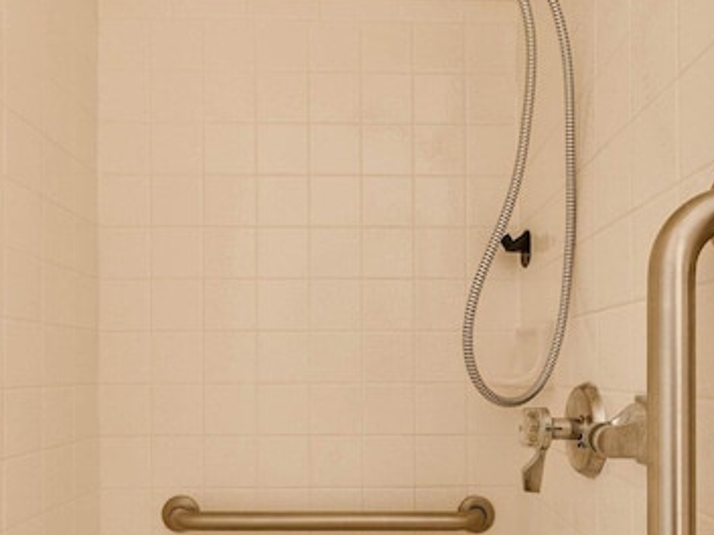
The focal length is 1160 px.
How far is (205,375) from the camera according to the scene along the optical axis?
226 centimetres

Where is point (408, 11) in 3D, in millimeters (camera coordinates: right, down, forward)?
(102, -505, 2260)

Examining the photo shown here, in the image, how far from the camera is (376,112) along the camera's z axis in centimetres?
226

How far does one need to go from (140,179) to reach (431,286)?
597mm

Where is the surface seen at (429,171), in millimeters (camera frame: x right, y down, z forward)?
(141, -189, 2258)

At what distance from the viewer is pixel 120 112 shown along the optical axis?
2266 mm

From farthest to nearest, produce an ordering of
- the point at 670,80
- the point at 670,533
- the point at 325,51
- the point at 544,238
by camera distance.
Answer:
the point at 325,51, the point at 544,238, the point at 670,80, the point at 670,533

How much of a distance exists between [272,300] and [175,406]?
0.27 metres

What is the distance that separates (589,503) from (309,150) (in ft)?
3.31

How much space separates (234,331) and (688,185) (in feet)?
4.44

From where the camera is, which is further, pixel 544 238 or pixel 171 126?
pixel 171 126

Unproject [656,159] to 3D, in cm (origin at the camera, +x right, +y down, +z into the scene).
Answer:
(30, -11, 115)

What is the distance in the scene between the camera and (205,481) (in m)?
2.25

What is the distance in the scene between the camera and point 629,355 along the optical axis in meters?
1.26

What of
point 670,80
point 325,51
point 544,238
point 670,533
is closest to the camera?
point 670,533

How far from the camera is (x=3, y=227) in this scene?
5.55 feet

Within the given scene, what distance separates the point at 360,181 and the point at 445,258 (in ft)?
0.73

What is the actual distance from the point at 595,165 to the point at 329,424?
954mm

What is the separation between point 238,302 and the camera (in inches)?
88.9

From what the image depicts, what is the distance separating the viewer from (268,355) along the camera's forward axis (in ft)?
7.40

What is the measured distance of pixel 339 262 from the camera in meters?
2.26

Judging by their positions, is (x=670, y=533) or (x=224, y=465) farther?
(x=224, y=465)
